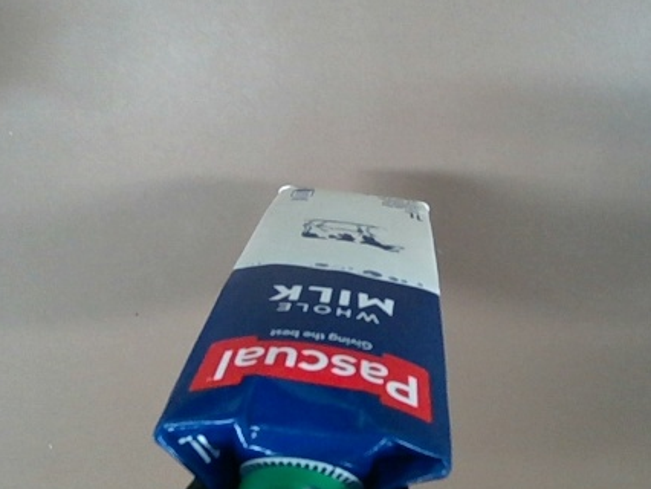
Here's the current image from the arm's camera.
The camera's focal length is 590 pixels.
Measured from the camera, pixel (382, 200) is 9.2 inches away.
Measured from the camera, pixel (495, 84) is 15.8 inches away.
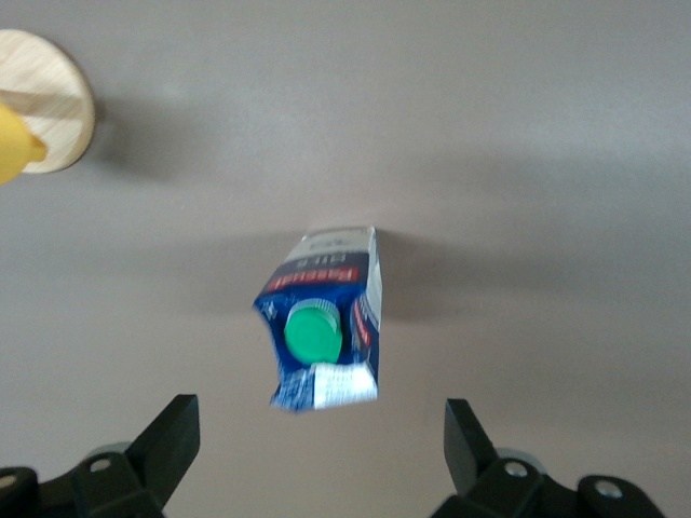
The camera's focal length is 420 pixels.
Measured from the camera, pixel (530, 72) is 14.7 inches away.
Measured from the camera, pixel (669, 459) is 18.3 inches away.
